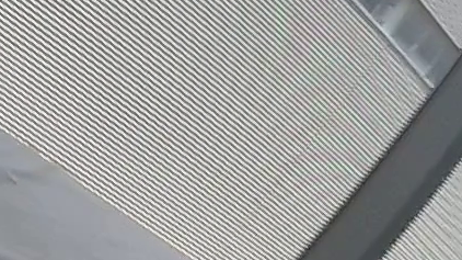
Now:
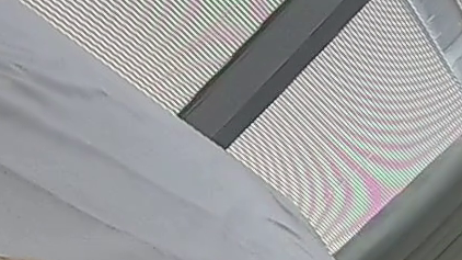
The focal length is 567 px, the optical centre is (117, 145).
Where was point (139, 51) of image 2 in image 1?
[222, 237]
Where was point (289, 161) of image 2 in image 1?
out of view
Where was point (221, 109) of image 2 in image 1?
out of view
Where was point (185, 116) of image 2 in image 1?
out of view
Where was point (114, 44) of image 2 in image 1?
[197, 232]
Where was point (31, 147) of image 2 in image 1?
out of view
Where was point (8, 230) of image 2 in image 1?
out of view
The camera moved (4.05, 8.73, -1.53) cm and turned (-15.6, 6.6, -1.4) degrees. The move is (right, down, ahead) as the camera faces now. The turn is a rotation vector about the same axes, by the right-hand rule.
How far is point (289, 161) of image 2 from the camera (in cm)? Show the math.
Same point in image 1: out of view, so can't triangulate
Estimated depth ≈ 160.2 cm
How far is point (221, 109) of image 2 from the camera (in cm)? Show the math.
Same point in image 1: out of view, so can't triangulate
Estimated depth ≈ 146.8 cm
